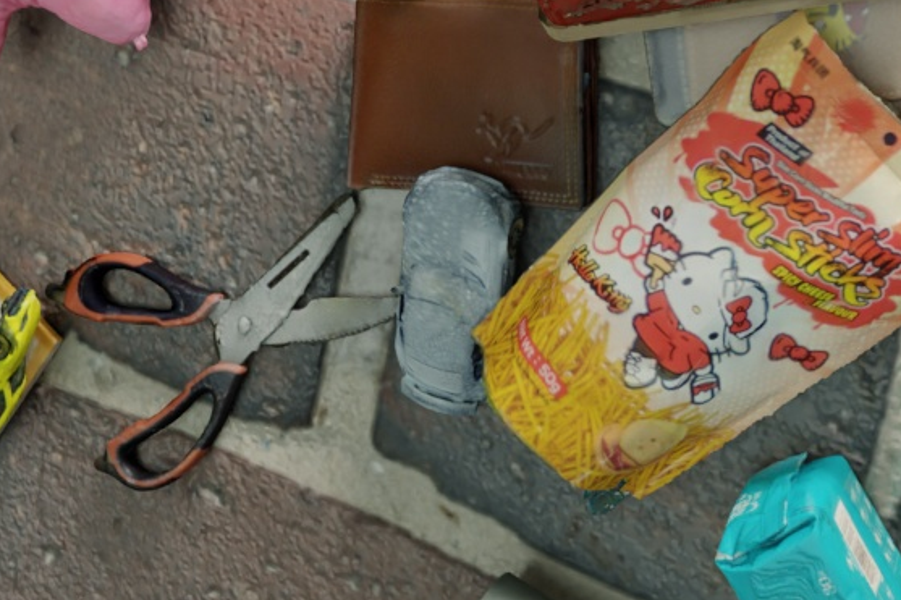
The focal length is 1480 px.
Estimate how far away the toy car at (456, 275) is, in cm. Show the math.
Edges: (464, 169), (443, 413)
Actual size across the line of sight ≈ 11.3 cm
Size in pixels = √((464 - 443)² + (413 - 169)²) = 245 px
Distance = focal length × actual size / size in pixels = 1480 × 11.3 / 245 = 68.3 cm
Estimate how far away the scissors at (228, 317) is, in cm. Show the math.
Edges: (63, 284), (357, 212)
Actual size across the line of sight ≈ 15.6 cm
Size in pixels = √((357 - 63)² + (284 - 212)²) = 303 px
Distance = focal length × actual size / size in pixels = 1480 × 15.6 / 303 = 76.2 cm
